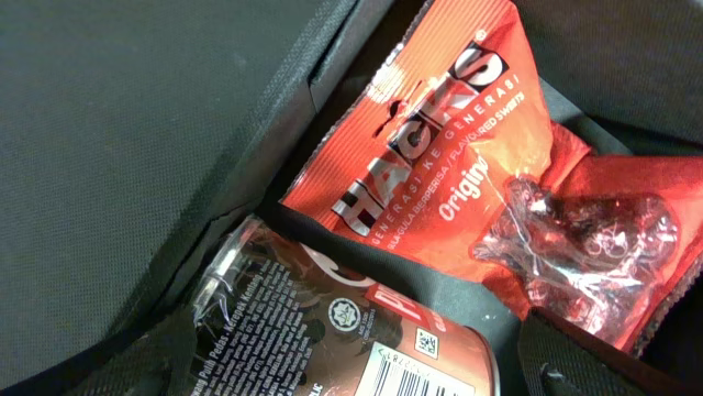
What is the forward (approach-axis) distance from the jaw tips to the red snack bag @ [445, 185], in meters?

0.046 m

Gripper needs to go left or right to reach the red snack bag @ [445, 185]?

Right

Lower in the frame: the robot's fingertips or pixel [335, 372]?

Pixel [335, 372]

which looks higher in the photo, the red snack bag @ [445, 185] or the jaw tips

The red snack bag @ [445, 185]

